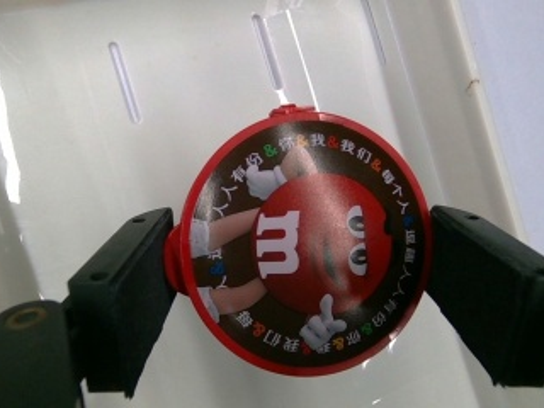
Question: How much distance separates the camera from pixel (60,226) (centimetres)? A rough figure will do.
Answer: 15 centimetres.

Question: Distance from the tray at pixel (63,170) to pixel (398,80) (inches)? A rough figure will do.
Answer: 6 inches.

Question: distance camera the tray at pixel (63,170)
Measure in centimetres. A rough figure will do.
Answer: 15 centimetres.

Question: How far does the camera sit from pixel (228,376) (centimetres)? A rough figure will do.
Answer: 16 centimetres.

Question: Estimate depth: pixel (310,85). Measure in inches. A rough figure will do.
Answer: 7 inches.

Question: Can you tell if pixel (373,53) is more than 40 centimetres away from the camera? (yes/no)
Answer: No.

